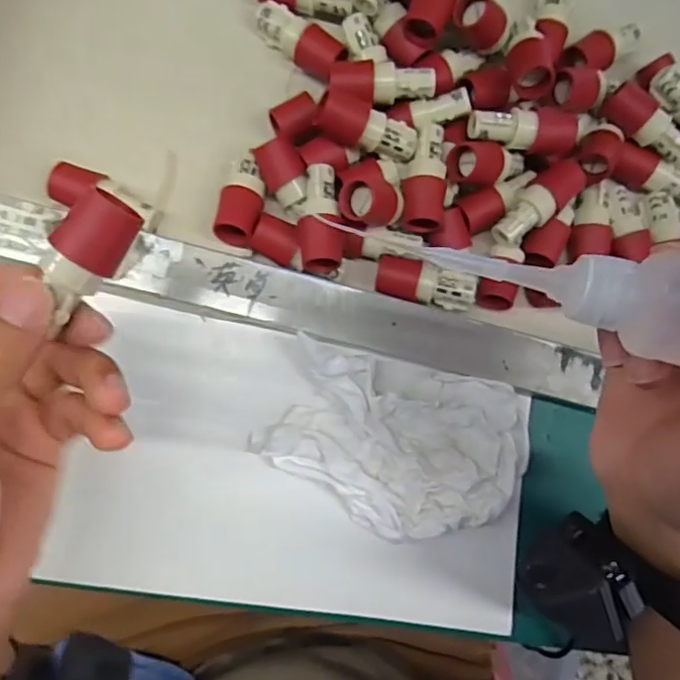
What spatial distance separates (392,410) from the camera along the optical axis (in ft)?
1.004

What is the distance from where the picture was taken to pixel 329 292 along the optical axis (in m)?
0.295

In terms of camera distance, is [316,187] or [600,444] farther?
[316,187]

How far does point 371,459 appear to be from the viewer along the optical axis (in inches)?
12.17

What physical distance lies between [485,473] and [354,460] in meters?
0.071

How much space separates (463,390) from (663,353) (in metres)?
0.149

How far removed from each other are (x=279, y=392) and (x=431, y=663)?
296mm

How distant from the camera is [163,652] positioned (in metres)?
0.443

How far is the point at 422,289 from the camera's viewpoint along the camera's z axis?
0.296 m

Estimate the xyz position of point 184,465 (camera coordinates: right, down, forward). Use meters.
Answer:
(-0.085, 0.069, 0.310)

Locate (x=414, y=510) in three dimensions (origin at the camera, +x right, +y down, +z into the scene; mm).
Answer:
(40, 92, 305)

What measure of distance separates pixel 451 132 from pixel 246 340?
0.522 ft

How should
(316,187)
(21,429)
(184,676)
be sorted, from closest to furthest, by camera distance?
(21,429) → (316,187) → (184,676)

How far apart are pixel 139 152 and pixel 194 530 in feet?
0.679

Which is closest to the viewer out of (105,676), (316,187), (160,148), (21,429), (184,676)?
(21,429)

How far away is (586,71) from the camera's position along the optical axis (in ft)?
1.032

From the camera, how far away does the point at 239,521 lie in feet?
1.020

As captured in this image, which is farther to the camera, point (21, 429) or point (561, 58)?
point (561, 58)

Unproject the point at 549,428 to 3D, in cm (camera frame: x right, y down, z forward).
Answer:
(12.1, 5.1, 32.6)

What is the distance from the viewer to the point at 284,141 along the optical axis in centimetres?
28.7

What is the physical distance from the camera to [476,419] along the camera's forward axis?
0.301 meters

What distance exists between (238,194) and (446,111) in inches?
4.60

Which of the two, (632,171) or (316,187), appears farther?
(632,171)
